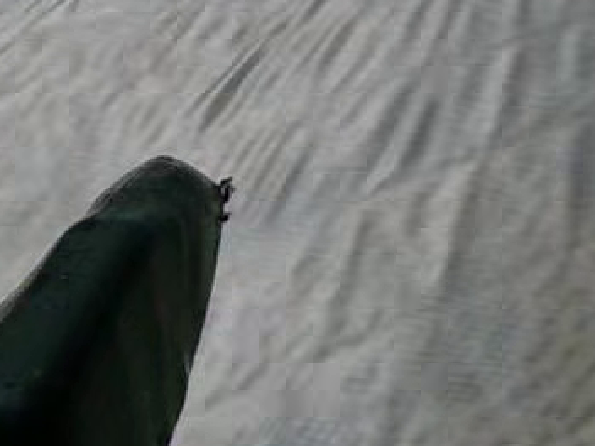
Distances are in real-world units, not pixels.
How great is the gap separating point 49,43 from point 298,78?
22.9 centimetres

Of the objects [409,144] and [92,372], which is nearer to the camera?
[92,372]

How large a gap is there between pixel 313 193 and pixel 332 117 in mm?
75

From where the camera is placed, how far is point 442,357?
0.417 metres

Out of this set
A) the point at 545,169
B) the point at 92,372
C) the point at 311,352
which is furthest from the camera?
the point at 545,169

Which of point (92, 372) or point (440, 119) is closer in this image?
point (92, 372)

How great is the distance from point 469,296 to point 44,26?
0.455 m

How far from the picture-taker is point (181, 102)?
1.866ft

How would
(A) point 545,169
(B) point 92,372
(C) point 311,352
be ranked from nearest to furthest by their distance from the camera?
1. (B) point 92,372
2. (C) point 311,352
3. (A) point 545,169

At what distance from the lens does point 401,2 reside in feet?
2.015

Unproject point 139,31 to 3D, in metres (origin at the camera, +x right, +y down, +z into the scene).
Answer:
(-0.139, -0.171, 0.629)

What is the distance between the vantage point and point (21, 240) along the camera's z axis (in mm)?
506

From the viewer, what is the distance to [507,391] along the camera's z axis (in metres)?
0.400

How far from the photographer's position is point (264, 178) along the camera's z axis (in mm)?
513

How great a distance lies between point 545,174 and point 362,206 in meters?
0.137

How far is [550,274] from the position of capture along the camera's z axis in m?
0.440

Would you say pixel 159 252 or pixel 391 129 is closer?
pixel 159 252

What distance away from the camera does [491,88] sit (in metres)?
0.541

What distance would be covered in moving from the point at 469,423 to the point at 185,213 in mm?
345

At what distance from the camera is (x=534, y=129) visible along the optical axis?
512 millimetres

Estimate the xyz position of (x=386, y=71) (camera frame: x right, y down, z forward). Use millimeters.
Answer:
(74, -125, 563)

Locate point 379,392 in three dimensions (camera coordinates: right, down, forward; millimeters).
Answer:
(49, 99, 410)

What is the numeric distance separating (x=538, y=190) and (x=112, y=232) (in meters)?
0.448
